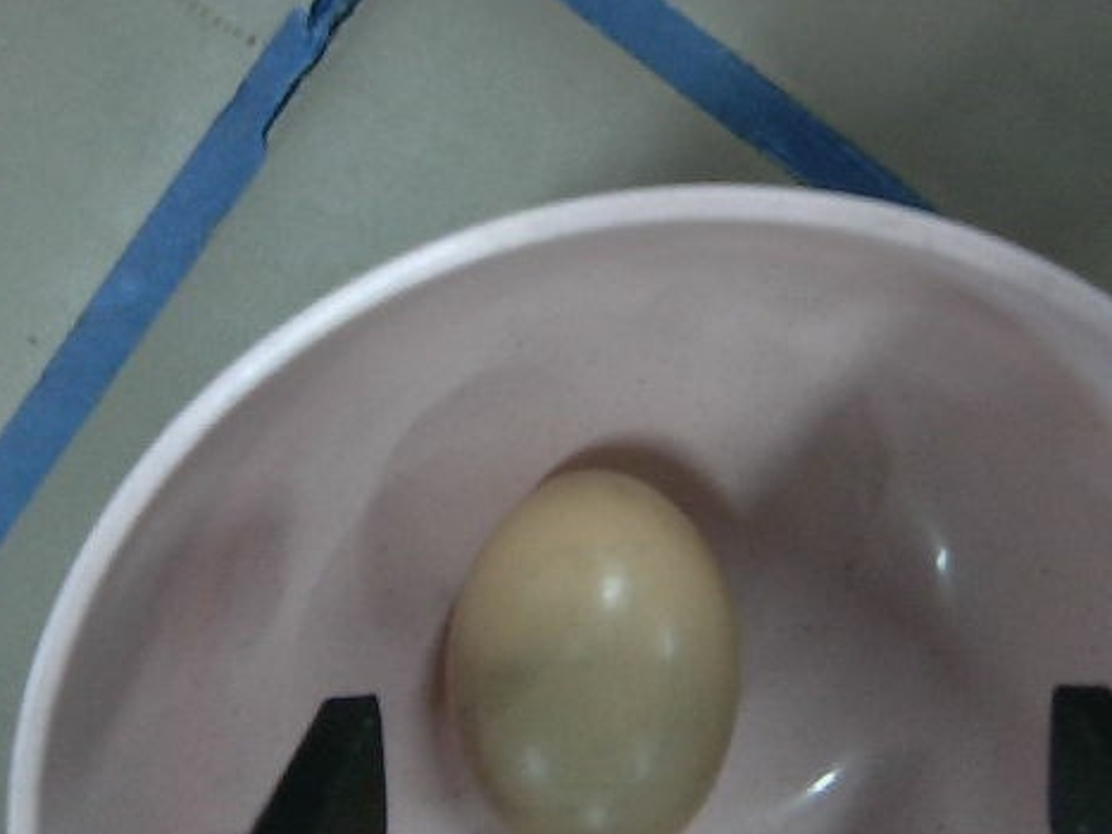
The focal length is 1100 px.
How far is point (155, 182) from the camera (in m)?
0.17
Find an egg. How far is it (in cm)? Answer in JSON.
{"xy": [594, 632], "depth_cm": 15.1}
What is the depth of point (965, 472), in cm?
16.1
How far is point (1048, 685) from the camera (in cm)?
16.1
